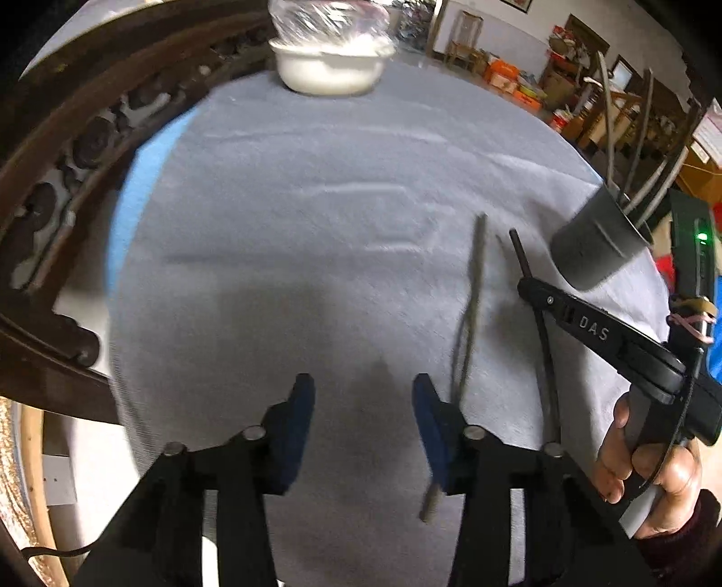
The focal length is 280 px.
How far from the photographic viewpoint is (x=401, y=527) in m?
0.12

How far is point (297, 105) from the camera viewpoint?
0.929 ft

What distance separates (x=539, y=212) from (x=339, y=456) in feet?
1.05

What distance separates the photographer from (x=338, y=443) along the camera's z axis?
13.6 cm

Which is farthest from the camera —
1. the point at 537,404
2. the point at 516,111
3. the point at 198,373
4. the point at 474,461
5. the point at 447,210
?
the point at 516,111

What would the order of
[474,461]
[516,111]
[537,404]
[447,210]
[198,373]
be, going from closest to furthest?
1. [474,461]
2. [198,373]
3. [537,404]
4. [447,210]
5. [516,111]

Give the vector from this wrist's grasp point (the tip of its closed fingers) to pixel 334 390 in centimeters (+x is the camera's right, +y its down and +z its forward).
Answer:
(-1.4, 0.9, 1.8)

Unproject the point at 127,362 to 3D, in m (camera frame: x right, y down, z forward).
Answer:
(-0.148, 0.033, 0.129)

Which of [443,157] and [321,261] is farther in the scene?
[443,157]

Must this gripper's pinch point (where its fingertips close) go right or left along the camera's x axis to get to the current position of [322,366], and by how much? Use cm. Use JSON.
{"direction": "left", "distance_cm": 2.1}

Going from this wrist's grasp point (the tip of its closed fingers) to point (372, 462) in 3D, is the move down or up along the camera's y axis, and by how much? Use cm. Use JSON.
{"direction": "down", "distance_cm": 4.7}

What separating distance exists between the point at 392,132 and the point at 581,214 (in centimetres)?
22.6

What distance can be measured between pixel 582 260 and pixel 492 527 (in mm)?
255

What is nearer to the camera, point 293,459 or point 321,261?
point 293,459

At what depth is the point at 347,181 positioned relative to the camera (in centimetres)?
22.4

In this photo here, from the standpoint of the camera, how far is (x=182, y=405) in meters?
0.13

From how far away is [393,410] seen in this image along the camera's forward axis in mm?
149

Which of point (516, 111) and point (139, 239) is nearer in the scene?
point (139, 239)

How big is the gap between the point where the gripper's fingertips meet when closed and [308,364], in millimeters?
37

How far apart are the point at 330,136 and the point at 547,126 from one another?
2.023ft

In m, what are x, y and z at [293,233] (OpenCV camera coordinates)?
(-0.048, -0.056, 0.191)

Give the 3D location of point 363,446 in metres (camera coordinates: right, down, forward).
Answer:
(0.002, 0.073, 0.137)

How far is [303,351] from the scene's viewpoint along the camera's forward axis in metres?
0.16

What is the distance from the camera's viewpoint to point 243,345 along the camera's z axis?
0.15 meters

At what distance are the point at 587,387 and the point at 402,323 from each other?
184 mm

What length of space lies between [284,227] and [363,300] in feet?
0.27

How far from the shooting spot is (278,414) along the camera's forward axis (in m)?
0.09
